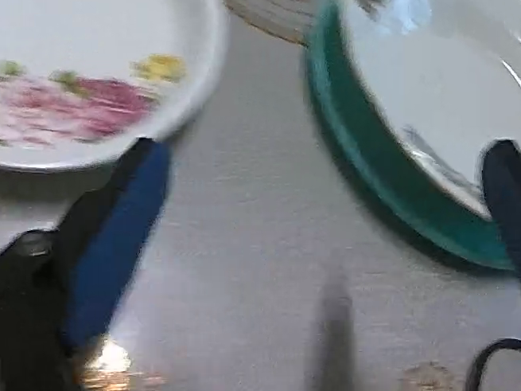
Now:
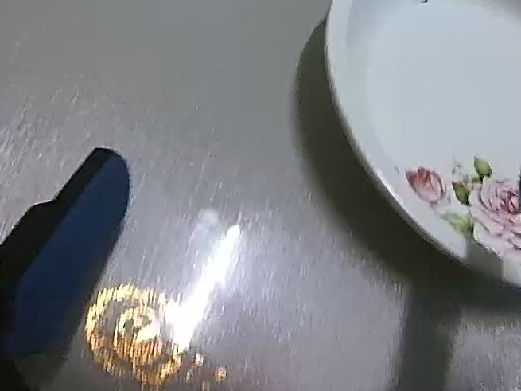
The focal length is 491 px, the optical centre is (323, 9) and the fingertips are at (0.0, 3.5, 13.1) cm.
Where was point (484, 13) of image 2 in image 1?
out of view
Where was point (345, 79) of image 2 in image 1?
out of view
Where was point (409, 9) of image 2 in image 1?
out of view
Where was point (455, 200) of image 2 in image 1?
out of view
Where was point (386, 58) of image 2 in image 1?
out of view
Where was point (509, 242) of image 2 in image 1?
[21, 132]
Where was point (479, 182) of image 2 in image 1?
[2, 81]
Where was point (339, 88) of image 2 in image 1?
out of view
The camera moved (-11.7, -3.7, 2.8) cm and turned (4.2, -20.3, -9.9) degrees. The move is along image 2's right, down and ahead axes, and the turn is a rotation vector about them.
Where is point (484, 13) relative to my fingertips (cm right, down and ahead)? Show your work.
Match in image 1: out of view, so can't triangulate
Depth by eye: about 21.7 cm
Right of the camera: about 7.4 cm
Down from the camera: about 0.2 cm
Offset = (right, down, depth) - fingertips = (7.4, 0.2, 21.7) - (0.0, 3.5, 13.1) = (7.4, -3.3, 8.6) cm
Would the fingertips close on that exact spot? no
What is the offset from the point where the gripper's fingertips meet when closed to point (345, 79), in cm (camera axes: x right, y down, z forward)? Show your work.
Match in image 1: out of view, so can't triangulate
Depth by eye: about 14.3 cm
Right of the camera = (x - centre x) * depth / focal length = (345 - 323) * 14.3 / 491 = 0.6 cm
Down from the camera = (y - centre y) * depth / focal length = (79 - 9) * 14.3 / 491 = 2.0 cm
Offset = (right, down, depth) - fingertips = (0.6, 2.0, 14.3) - (0.0, 3.5, 13.1) = (0.6, -1.5, 1.2) cm
Would the fingertips close on that exact spot? no
